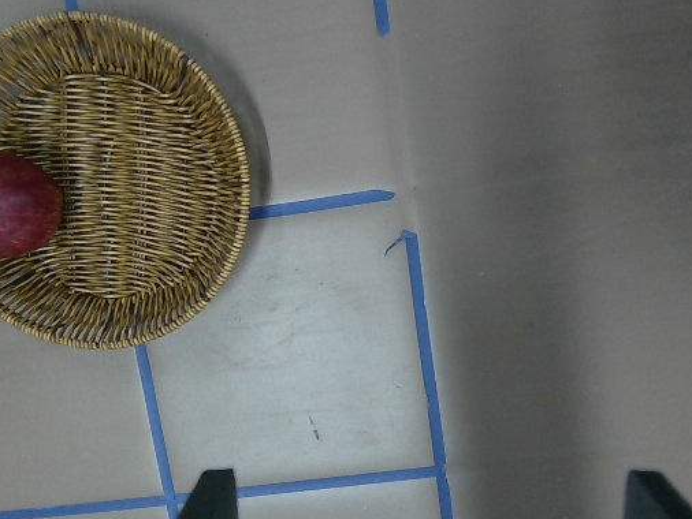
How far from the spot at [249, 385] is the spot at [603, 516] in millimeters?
314 millimeters.
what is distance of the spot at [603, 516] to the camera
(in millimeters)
512 millimeters.
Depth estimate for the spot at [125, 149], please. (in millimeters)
503 millimeters.
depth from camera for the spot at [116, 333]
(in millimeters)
499 millimeters.
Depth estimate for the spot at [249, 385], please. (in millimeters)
524 millimeters.
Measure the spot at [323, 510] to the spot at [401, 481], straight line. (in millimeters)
71 millimeters.
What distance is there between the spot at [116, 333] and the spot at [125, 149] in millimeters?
144 millimeters.
